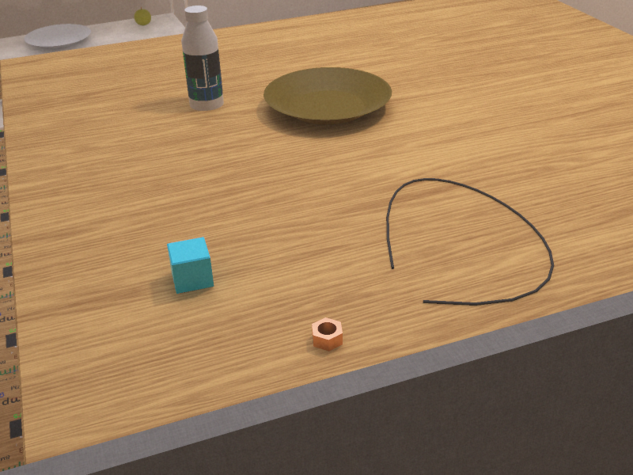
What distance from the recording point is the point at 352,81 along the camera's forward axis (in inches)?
43.55

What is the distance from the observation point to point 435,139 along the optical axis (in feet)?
3.209

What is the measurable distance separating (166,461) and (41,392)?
0.761 ft

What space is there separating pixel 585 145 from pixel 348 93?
0.338 meters

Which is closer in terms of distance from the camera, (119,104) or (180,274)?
(180,274)

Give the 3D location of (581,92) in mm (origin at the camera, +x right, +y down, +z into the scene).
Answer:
(382, -209, 1088)

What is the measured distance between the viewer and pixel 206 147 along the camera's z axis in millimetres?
975

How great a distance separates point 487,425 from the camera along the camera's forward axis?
0.535 m

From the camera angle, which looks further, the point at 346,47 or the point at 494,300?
the point at 346,47

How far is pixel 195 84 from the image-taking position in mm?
1046

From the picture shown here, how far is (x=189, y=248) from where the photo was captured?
2.380ft

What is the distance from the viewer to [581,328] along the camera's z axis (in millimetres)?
514

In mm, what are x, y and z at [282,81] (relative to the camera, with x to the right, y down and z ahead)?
(-50, -225, 1093)

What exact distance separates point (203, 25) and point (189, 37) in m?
0.025

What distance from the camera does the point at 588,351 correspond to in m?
0.531

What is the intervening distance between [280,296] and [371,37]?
710mm

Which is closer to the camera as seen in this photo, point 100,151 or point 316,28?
point 100,151
